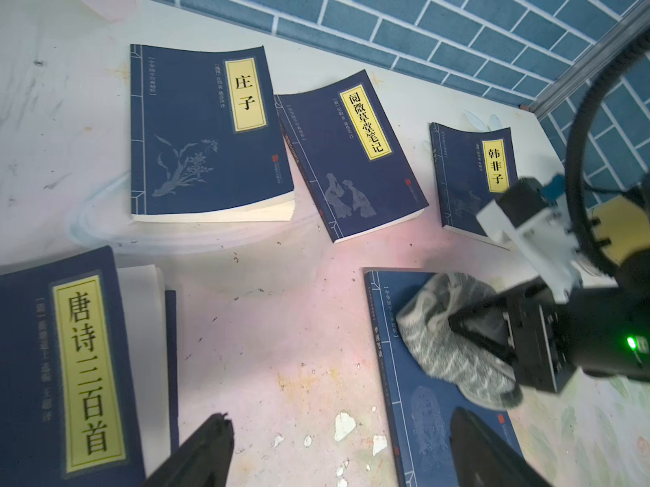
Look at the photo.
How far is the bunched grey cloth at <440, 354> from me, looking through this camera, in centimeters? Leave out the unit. 24.4
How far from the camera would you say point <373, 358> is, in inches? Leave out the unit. 9.7
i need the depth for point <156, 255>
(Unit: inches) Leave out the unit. 8.8
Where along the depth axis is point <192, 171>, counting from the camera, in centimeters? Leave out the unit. 24.8
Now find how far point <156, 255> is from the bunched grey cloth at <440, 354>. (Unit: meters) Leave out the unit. 0.257
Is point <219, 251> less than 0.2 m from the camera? No.
